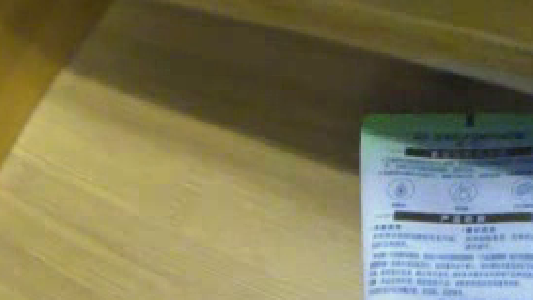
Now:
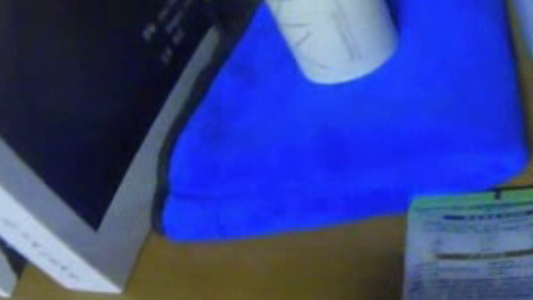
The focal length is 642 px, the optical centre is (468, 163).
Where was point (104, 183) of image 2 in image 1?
out of view
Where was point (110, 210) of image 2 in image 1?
out of view
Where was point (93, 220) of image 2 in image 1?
out of view
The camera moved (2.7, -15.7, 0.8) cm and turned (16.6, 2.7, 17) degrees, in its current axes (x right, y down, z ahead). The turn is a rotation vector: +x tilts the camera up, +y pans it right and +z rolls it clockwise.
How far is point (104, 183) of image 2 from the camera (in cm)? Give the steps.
In image 1: out of view, so can't triangulate
Depth ≈ 21.8 cm
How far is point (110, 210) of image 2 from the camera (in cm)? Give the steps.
In image 1: out of view, so can't triangulate
Depth ≈ 22.0 cm
